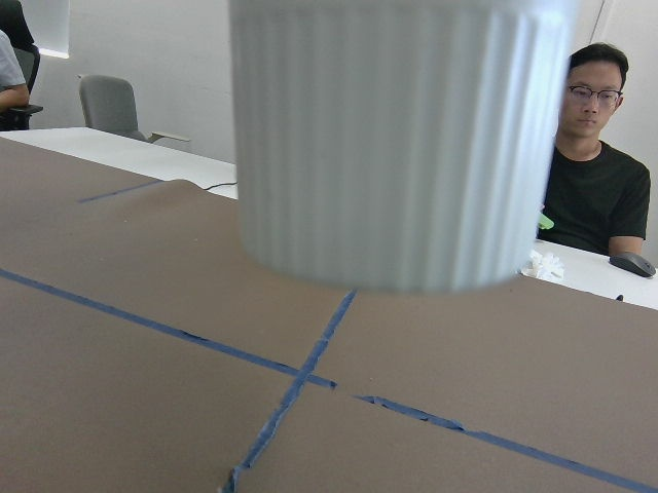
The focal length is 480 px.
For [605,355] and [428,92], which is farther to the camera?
[605,355]

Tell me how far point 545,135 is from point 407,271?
5.8 centimetres

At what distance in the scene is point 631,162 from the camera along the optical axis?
141.5 centimetres

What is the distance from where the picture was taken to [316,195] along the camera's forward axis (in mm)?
139

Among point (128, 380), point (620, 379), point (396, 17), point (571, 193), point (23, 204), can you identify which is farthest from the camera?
point (571, 193)

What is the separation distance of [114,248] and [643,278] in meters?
1.186

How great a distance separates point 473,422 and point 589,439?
94mm

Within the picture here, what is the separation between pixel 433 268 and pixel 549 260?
102.5 centimetres

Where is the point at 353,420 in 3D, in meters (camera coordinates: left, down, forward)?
(-0.016, 0.124, 0.336)

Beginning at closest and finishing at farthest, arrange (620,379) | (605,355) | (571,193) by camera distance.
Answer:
1. (620,379)
2. (605,355)
3. (571,193)

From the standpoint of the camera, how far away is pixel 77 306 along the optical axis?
1.328ft

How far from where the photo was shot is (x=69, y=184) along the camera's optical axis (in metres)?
0.711

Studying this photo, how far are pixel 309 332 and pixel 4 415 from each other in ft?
0.773

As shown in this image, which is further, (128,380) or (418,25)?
(128,380)

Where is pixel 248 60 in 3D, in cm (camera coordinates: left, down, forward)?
(2.4, -5.4, 14.0)

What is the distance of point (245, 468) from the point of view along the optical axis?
0.912 ft

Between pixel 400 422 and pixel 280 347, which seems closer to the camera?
pixel 400 422

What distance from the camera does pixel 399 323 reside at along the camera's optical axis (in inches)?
19.25

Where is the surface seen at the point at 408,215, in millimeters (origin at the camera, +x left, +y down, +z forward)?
(-23, -9, 137)

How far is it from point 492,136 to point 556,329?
19.16 inches

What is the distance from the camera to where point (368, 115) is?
129 millimetres

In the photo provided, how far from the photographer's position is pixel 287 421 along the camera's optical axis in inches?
12.68

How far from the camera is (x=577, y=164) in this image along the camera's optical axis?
1.446 metres
